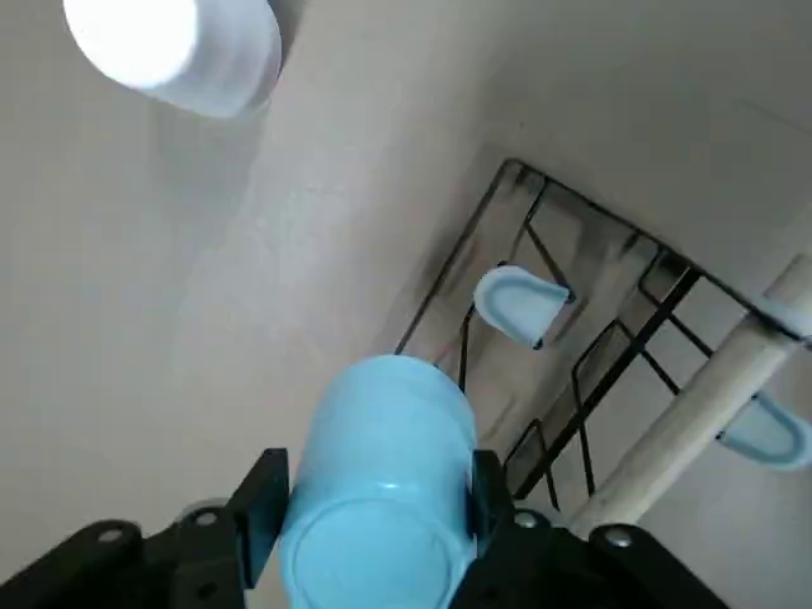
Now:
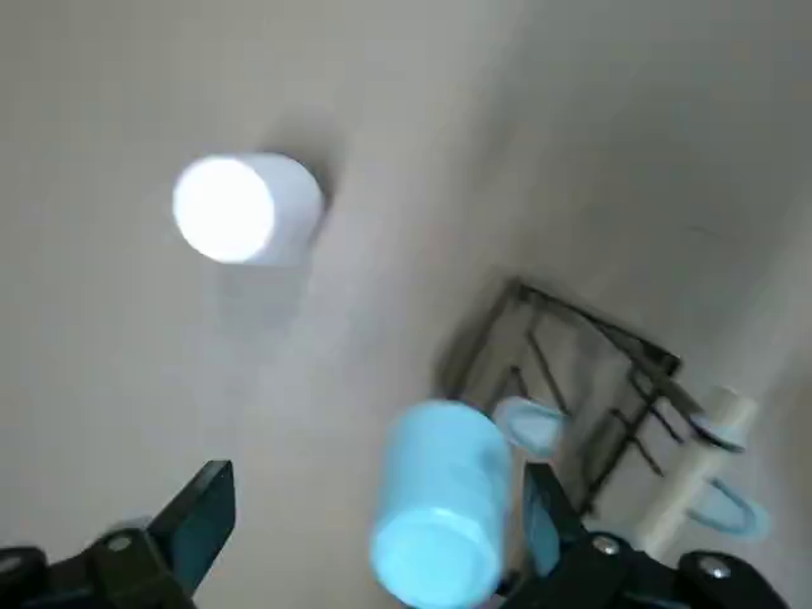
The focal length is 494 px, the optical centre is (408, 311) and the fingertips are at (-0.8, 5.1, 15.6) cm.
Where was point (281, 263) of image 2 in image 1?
[222, 116]
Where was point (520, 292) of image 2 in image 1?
[517, 173]
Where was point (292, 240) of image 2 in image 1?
[232, 79]
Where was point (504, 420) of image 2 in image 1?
[488, 290]
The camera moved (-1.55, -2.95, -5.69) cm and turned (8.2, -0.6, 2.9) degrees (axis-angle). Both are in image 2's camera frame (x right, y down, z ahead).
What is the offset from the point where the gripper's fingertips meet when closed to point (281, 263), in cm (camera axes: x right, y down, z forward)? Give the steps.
Same point in image 1: (222, 116)
Lens distortion: small
With the camera's turn undone = (222, 116) rotated by (-8.2, 0.6, -2.9) degrees = (228, 203)
Parallax in y = 203 - 263 = -60 px
Pixels from centre = 203 - 311 = -108 px
Depth = (focal length * move down - pixels from centre * move ahead) / parallax = (494 * (-2.95) - (-108) * (-5.69)) / (-60) = (-1457.3 - 614.52) / (-60) = -2071.82 / (-60) = 34.5 cm
Right of the camera = (x - centre x) * depth / focal length = (281 - 408) * 34.5 / 494 = -8.9 cm
Down from the camera = (y - centre y) * depth / focal length = (263 - 311) * 34.5 / 494 = -3.4 cm
Offset = (right, down, depth) - fingertips = (-8.9, -3.4, 34.5) - (-0.8, 5.1, 15.6) = (-8.1, -8.5, 18.9) cm
Between the fingers? no
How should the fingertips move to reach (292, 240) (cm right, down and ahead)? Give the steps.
Same point in image 1: (232, 79)
Lens distortion: small
With the camera's turn undone = (232, 79) rotated by (-8.2, 0.6, -2.9) degrees = (238, 169)
Parallax in y = 169 - 240 = -71 px
Pixels from centre = 169 - 311 = -142 px
Depth = (focal length * move down - pixels from centre * move ahead) / parallax = (494 * (-2.95) - (-142) * (-5.69)) / (-71) = (-1457.3 - 807.98) / (-71) = -2265.28 / (-71) = 31.9 cm
Right of the camera = (x - centre x) * depth / focal length = (292 - 408) * 31.9 / 494 = -7.5 cm
Down from the camera = (y - centre y) * depth / focal length = (240 - 311) * 31.9 / 494 = -4.6 cm
Offset = (right, down, depth) - fingertips = (-7.5, -4.6, 31.9) - (-0.8, 5.1, 15.6) = (-6.7, -9.7, 16.3) cm
Between the fingers? no
